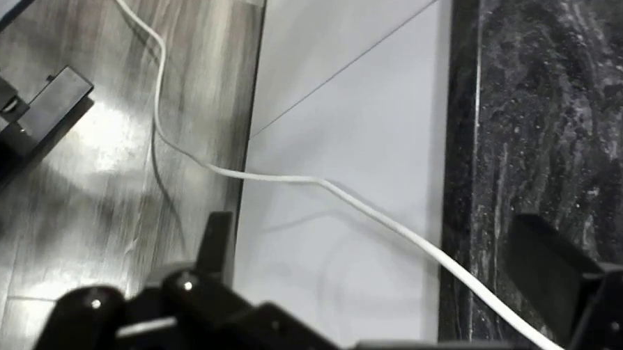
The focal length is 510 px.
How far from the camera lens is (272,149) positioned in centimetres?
103.0

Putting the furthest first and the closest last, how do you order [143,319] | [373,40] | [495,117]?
[373,40] → [495,117] → [143,319]

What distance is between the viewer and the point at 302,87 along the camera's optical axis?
0.936m

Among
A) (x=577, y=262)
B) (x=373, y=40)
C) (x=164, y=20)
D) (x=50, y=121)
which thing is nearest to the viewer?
(x=577, y=262)

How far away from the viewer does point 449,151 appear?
1.540 ft

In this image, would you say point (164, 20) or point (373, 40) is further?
point (164, 20)

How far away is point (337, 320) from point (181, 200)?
0.797 metres

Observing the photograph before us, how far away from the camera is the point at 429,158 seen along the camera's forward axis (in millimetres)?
497

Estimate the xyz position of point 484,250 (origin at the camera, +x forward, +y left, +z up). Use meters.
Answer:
(0.426, -0.139, -0.061)

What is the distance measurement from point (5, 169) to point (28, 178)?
8.1 cm

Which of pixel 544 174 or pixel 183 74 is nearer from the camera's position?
pixel 544 174

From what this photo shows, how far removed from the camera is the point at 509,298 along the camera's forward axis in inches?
16.85

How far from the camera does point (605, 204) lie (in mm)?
488

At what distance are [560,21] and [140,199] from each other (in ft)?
3.323

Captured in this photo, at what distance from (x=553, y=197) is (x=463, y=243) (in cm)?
10.1

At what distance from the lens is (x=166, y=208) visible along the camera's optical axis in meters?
1.268

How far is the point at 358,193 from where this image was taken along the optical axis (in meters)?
0.609

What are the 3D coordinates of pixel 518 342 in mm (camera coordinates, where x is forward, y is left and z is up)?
(421, -164, -134)

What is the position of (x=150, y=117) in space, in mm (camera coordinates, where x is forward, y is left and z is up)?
(1272, 411, 146)

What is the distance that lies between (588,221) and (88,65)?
44.81 inches

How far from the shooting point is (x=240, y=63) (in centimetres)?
136.9

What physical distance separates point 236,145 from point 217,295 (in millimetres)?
1252

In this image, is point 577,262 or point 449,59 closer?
point 577,262
